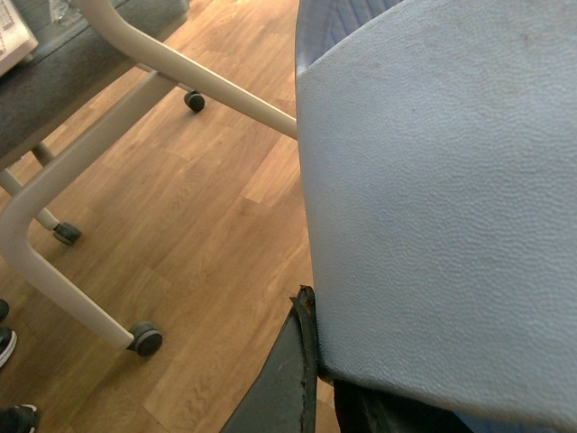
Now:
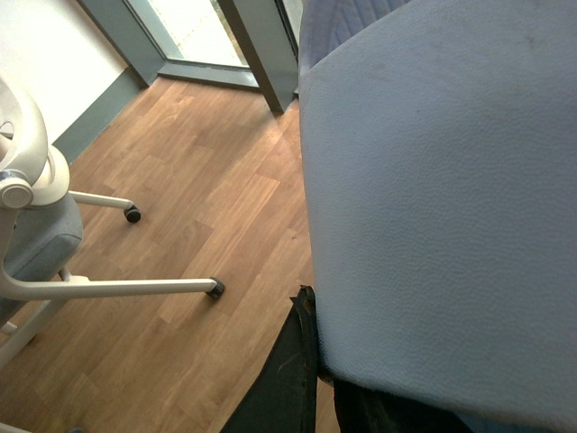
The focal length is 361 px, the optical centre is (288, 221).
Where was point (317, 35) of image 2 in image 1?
moved
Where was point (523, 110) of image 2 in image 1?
moved
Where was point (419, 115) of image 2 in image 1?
moved
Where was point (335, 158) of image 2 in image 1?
moved
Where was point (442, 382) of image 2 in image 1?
on the gripper
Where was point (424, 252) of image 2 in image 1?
moved
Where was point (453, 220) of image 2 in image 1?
moved
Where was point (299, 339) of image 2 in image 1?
on the gripper
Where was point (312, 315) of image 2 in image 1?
on the gripper
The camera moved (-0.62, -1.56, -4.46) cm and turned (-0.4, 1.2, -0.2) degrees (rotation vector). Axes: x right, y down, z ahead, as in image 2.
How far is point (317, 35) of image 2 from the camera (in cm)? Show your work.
Same point in image 1: it moved, so can't triangulate
Depth ≈ 10.2 cm
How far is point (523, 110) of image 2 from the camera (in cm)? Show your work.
Same point in image 1: it moved, so can't triangulate
Depth ≈ 6.3 cm
